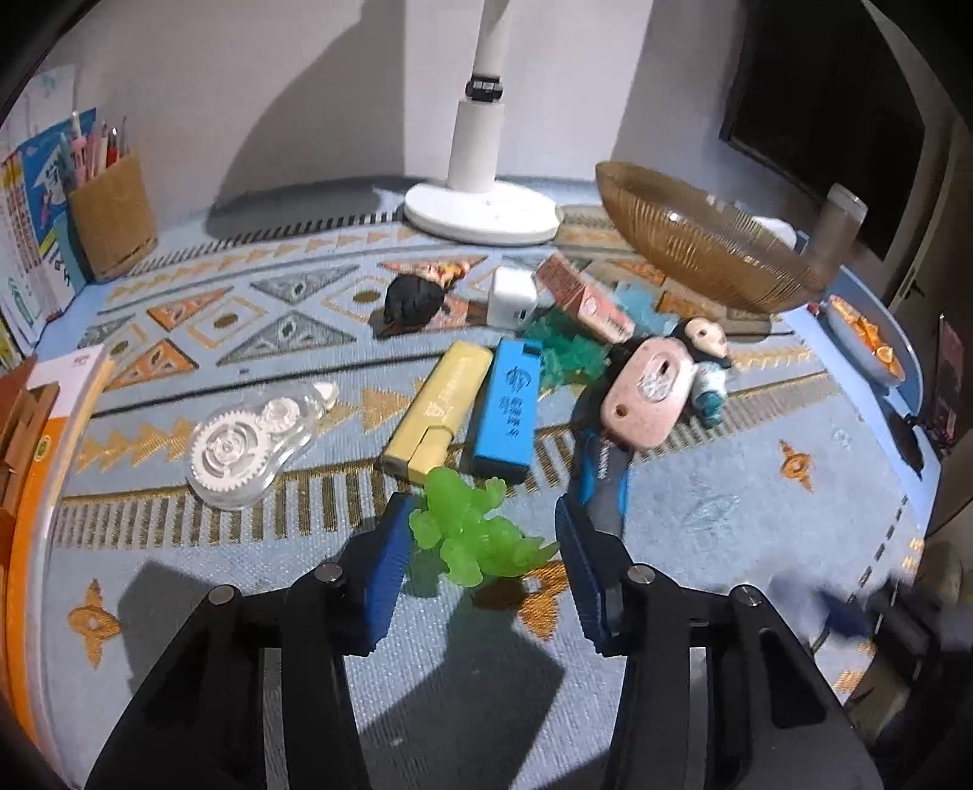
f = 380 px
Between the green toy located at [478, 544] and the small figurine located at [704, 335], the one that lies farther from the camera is the small figurine.
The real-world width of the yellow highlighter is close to 0.023 m.
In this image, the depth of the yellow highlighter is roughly 0.146 m.
